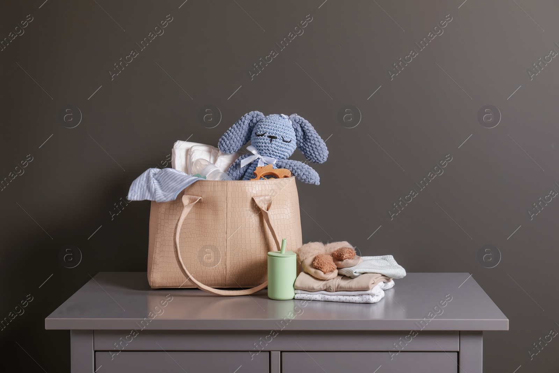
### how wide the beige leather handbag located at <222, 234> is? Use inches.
14.2

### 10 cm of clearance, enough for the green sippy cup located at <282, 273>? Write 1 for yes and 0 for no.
1

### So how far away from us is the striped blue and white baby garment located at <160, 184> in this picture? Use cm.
143.7

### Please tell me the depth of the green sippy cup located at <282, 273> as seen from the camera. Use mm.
1385

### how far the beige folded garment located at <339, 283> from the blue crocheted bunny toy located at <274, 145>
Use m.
0.368

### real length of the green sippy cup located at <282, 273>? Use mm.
135

